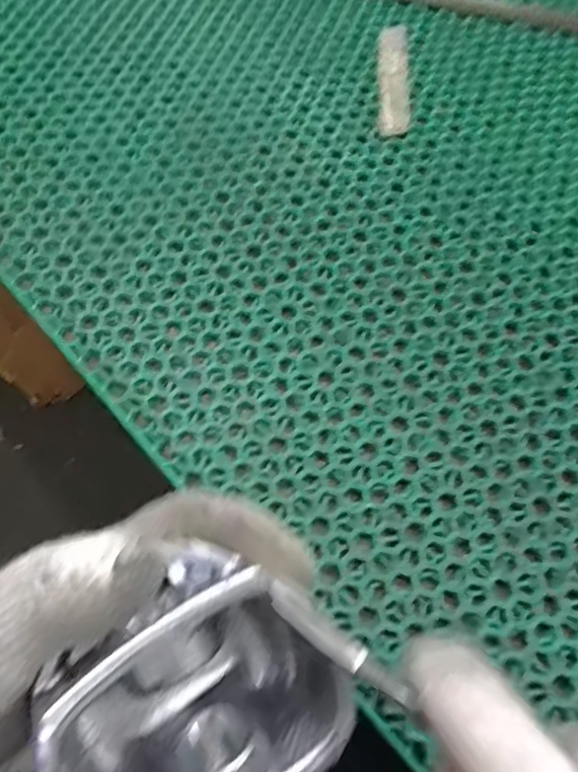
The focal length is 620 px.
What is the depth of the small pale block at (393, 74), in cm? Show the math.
Opposite edges: (393, 26), (394, 136)
True size ≈ 7.1 cm
Size in pixels = sqrt((394 - 393)^2 + (136 - 26)^2) = 110 px
Distance from the camera = focal length * true size / size in pixels = 620 * 7.1 / 110 = 40.0 cm
